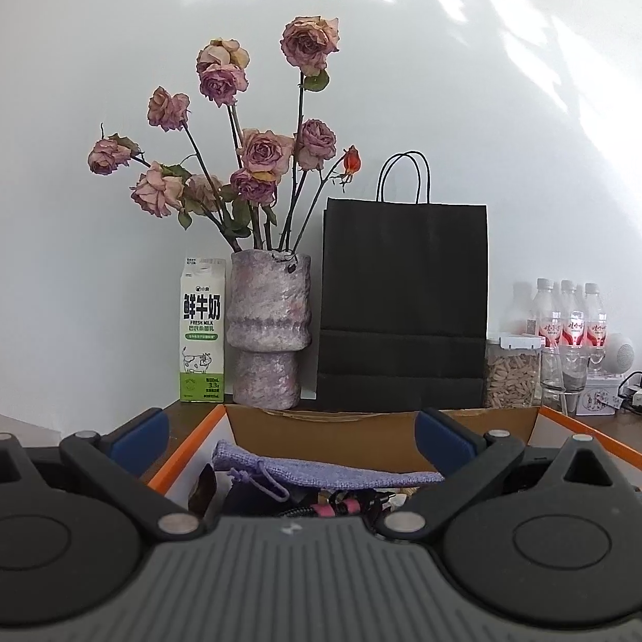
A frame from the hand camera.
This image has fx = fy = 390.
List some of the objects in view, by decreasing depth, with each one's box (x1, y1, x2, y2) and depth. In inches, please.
1. milk carton: [180, 258, 226, 403], 23.4 in
2. dried pink rose: [184, 174, 223, 212], 22.9 in
3. clear plastic bottle: [530, 278, 563, 348], 22.8 in
4. clear plastic bottle: [560, 280, 586, 347], 22.7 in
5. clear plastic bottle: [584, 283, 607, 374], 22.5 in
6. stone flower vase: [226, 250, 311, 410], 21.8 in
7. black paper bag: [317, 152, 488, 411], 21.5 in
8. white round speaker: [602, 333, 635, 375], 21.2 in
9. clear plastic jar: [483, 334, 544, 408], 20.8 in
10. dried pink rose: [87, 138, 132, 175], 19.5 in
11. dried pink rose: [147, 86, 190, 131], 18.9 in
12. dried pink rose: [297, 119, 336, 170], 18.8 in
13. dried pink rose: [230, 169, 277, 205], 18.7 in
14. dried pink rose: [130, 162, 183, 217], 18.2 in
15. dried pink rose: [238, 129, 294, 181], 18.0 in
16. dried pink rose: [197, 38, 250, 74], 17.4 in
17. dried pink rose: [200, 64, 248, 107], 16.3 in
18. dried pink rose: [280, 16, 339, 76], 14.5 in

